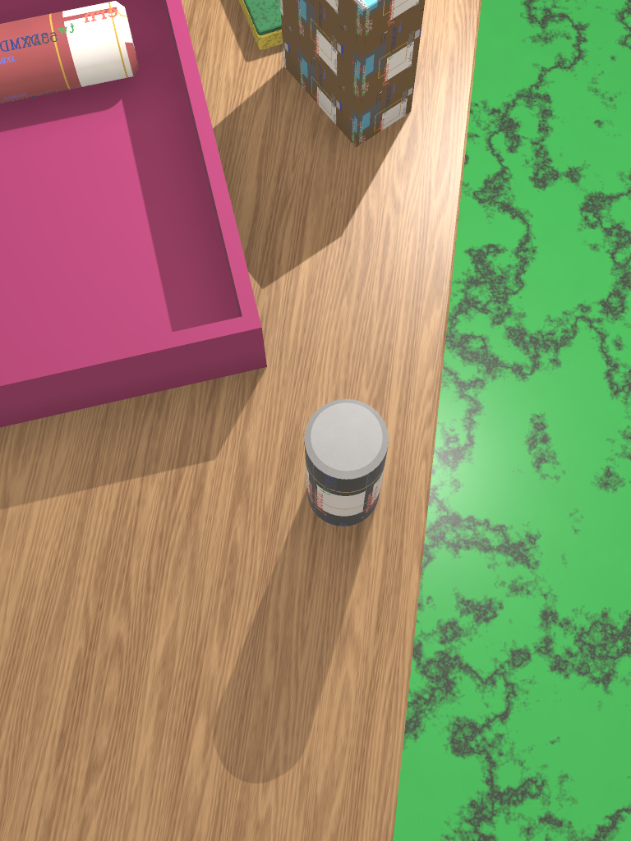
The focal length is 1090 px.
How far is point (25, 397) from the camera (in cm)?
78.3
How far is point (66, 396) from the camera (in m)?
0.799
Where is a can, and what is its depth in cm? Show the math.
Position in the image: (345, 461)
Edges: (306, 462), (384, 462)
Apparent size = 384 − 306 = 78 px
Real size ≈ 5.0 cm
Depth = focal length × real size ÷ apparent size = 1090 × 5.0 ÷ 78 = 69.9 cm
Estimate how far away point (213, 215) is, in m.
0.880
